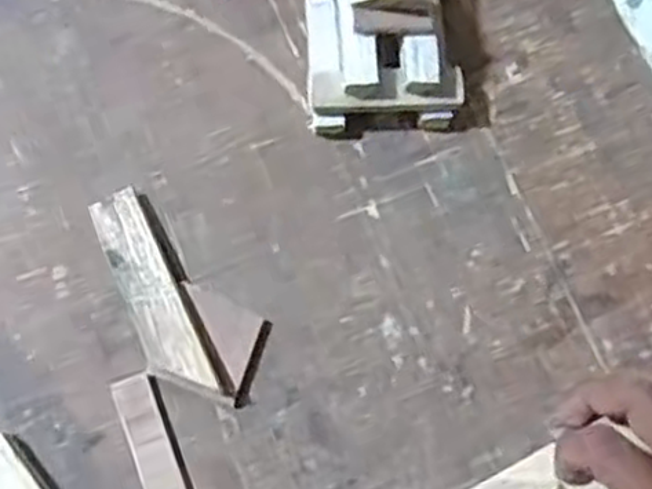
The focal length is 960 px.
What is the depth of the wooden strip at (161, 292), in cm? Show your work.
Endpoints: (125, 187), (216, 395)
True span ≈ 12.1 cm
Apparent span = √((216 - 125)² + (395 - 187)²) = 227 px
Distance = focal length × true span / apparent span = 960 × 12.1 / 227 = 51.2 cm
